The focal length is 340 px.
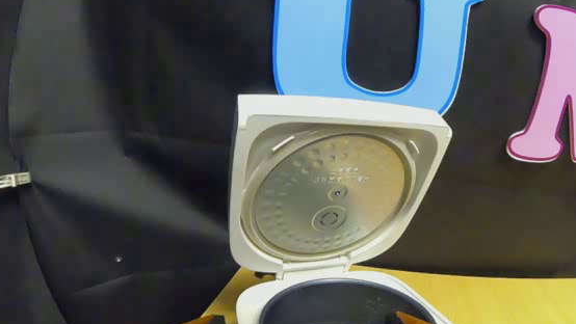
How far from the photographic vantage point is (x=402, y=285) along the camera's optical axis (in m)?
0.410

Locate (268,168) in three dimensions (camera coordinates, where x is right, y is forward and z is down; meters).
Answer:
(-0.019, 0.321, 0.007)

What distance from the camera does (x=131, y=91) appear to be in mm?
565

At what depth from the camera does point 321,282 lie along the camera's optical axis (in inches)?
15.94

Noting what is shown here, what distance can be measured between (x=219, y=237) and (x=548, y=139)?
692 millimetres

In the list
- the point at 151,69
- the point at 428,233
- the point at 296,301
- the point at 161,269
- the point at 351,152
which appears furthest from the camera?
the point at 161,269

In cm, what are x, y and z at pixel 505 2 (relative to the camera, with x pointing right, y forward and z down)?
(32.0, 36.9, -27.7)

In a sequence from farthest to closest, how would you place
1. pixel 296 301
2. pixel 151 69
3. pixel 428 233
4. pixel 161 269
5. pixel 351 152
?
pixel 161 269 → pixel 428 233 → pixel 151 69 → pixel 296 301 → pixel 351 152

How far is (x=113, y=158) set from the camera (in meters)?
0.606

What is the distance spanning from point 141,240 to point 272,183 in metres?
0.483

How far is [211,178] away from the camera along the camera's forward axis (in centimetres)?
61.6

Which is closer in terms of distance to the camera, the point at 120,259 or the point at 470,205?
the point at 470,205

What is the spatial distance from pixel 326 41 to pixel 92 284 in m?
0.719

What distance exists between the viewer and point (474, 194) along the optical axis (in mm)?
530

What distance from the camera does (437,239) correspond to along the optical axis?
1.956 feet

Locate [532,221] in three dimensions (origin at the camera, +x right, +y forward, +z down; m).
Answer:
(0.489, 0.531, 0.133)

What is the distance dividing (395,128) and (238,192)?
0.575 ft

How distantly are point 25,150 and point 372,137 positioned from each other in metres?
0.599

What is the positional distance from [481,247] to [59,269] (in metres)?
0.885

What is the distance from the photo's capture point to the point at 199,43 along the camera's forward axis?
0.502m

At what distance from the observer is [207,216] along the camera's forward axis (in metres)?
0.676

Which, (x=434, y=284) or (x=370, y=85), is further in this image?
(x=434, y=284)

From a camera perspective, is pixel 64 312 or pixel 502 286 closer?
pixel 64 312
